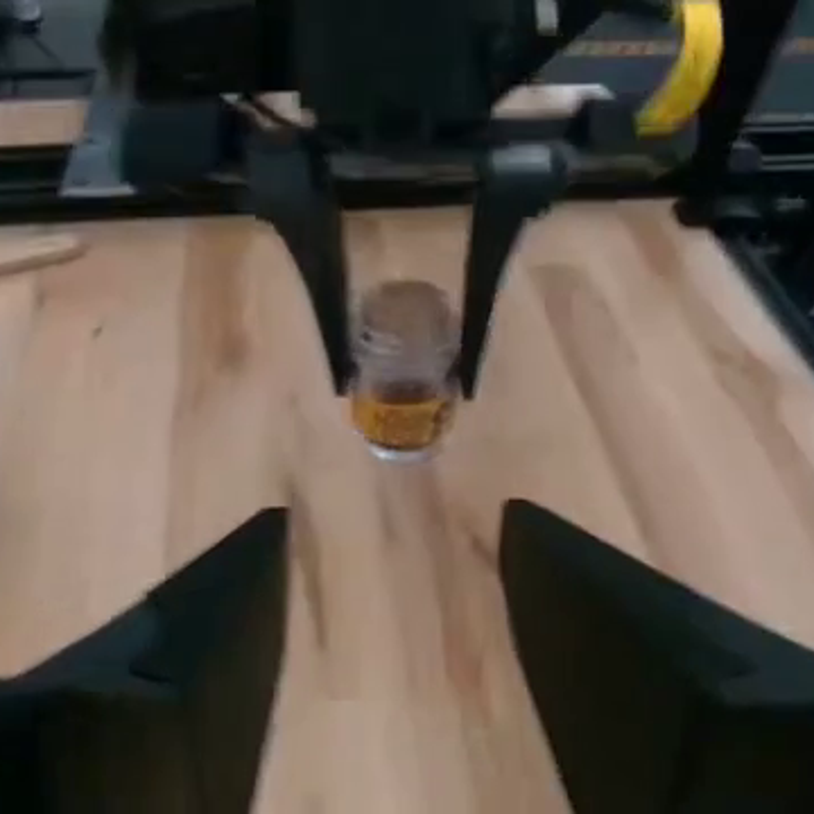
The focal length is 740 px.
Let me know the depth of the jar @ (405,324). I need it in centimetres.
25.4 centimetres
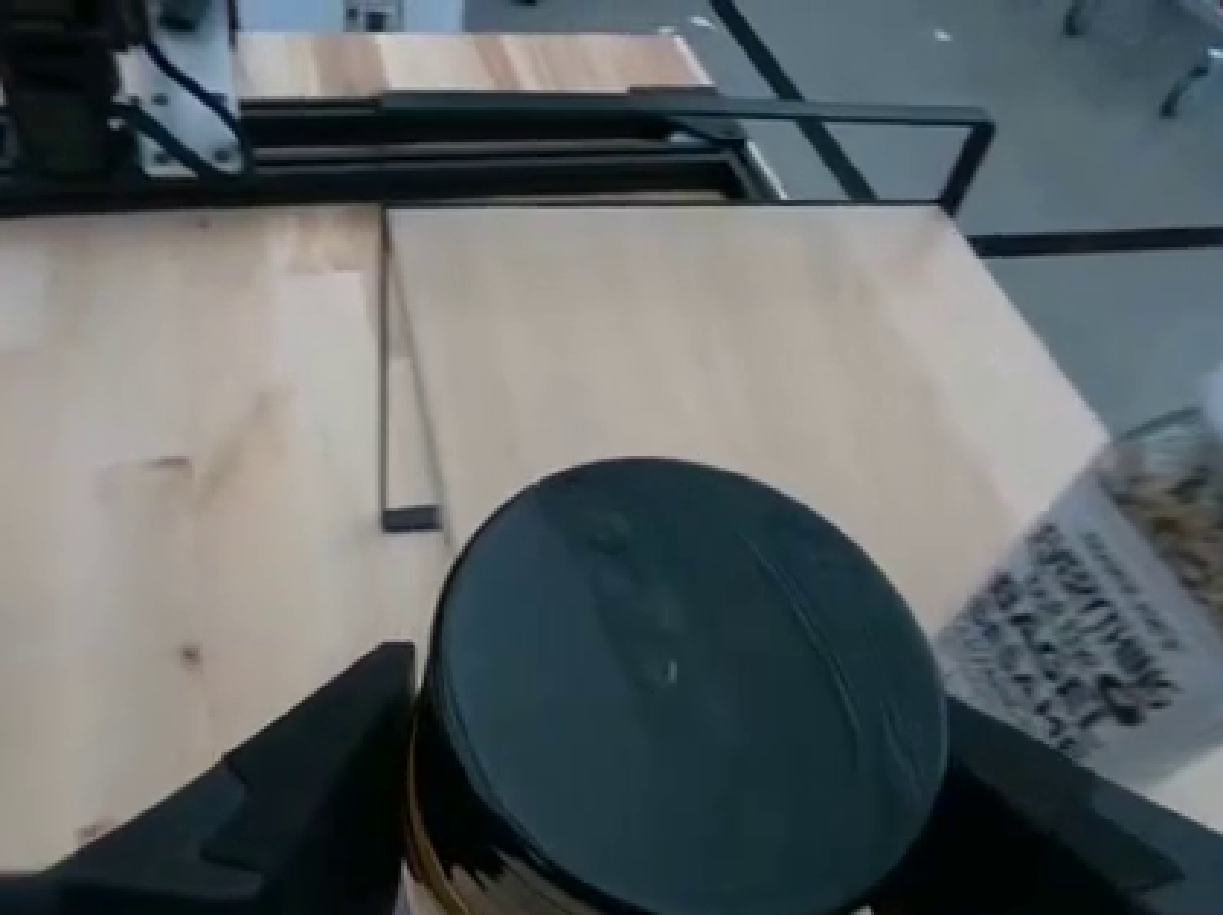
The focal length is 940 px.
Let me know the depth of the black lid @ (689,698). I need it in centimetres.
7.5 centimetres
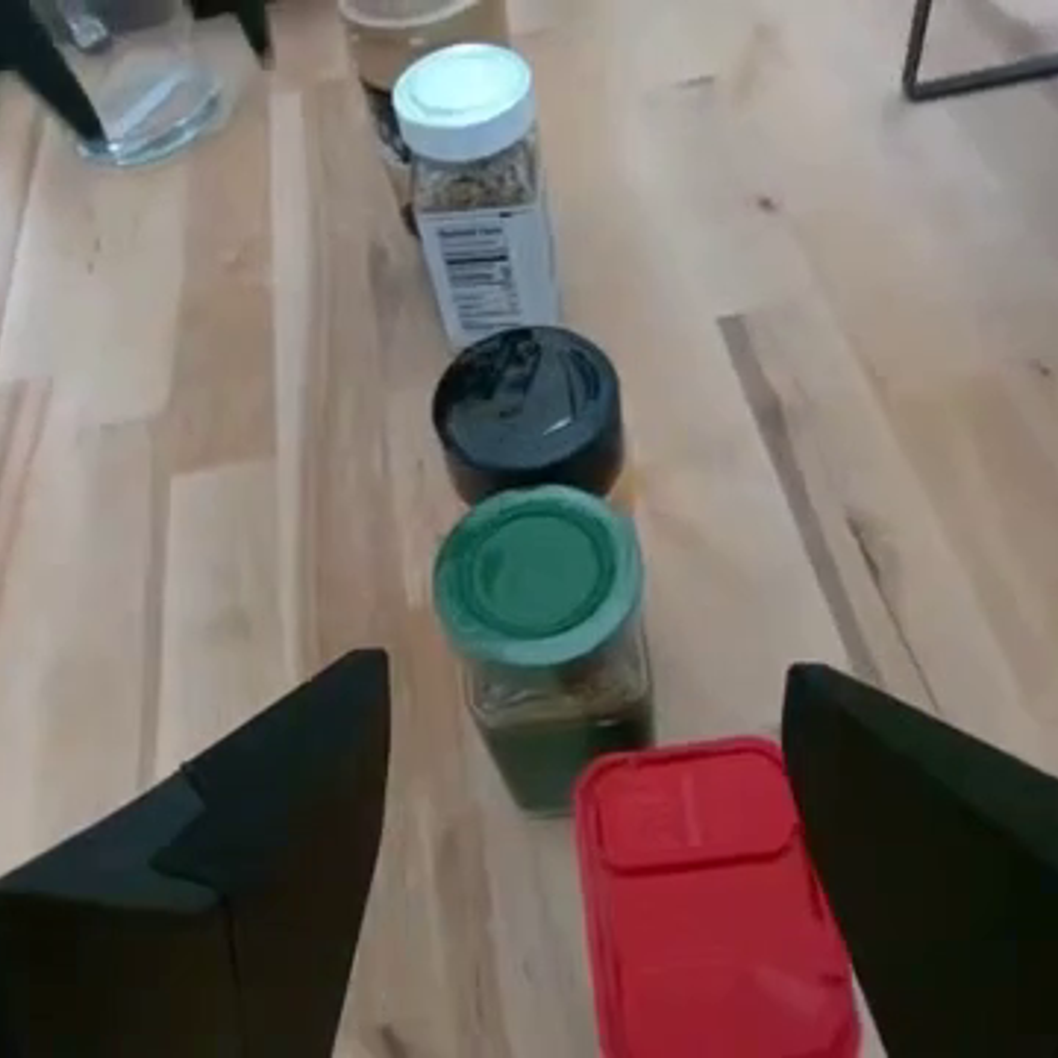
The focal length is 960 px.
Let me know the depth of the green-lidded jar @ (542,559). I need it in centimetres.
20.2 centimetres
